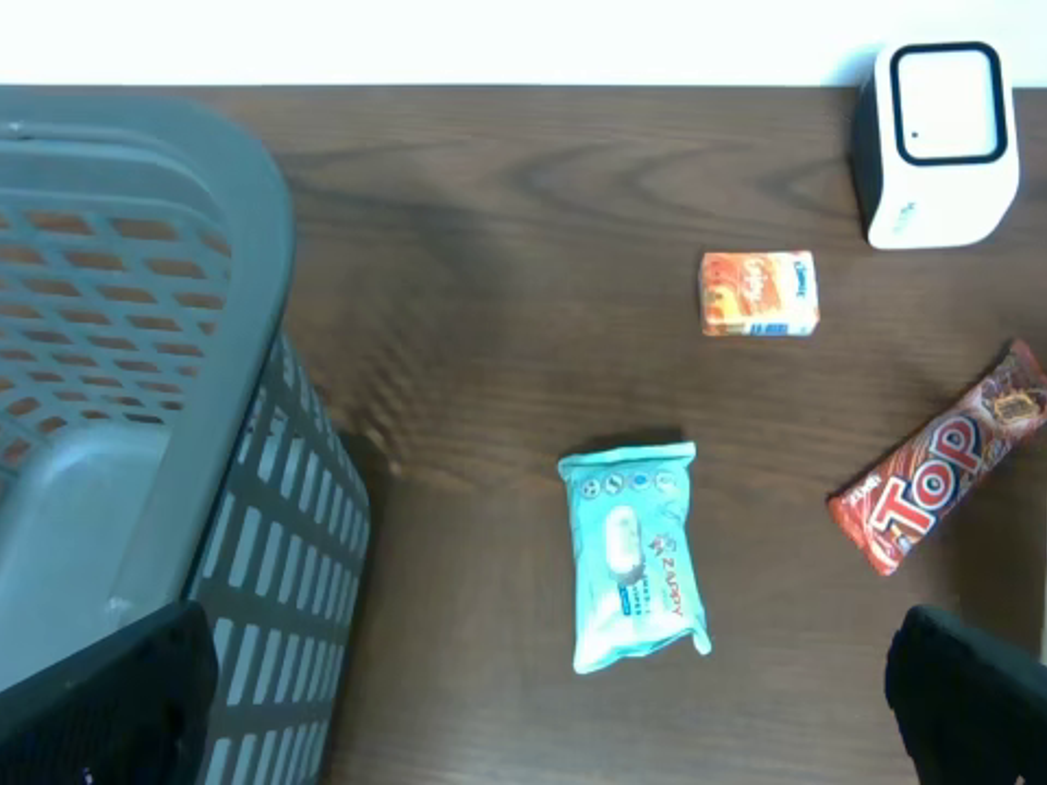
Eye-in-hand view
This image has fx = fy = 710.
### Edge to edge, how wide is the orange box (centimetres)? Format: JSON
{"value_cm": 7.6}

